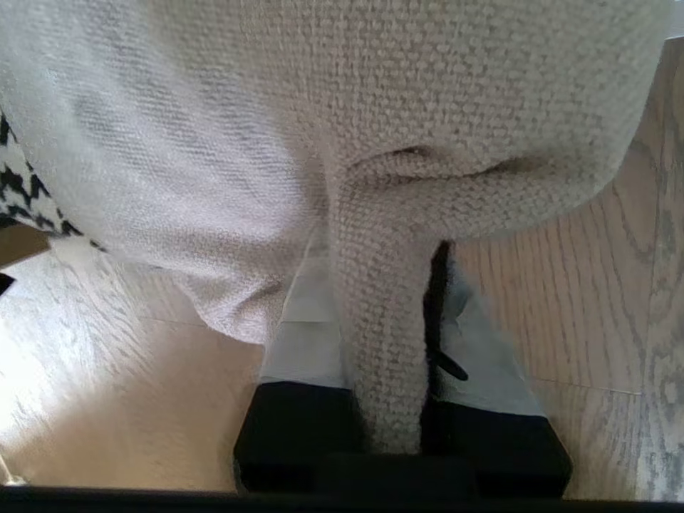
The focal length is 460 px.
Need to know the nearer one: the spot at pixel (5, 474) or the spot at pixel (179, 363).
spot at pixel (179, 363)
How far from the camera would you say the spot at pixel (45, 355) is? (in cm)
74.3
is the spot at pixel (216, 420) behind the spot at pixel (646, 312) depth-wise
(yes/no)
yes
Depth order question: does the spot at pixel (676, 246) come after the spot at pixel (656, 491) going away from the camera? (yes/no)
no
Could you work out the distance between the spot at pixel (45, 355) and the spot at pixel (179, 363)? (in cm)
35.9
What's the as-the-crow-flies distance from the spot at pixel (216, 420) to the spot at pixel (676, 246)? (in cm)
50.1
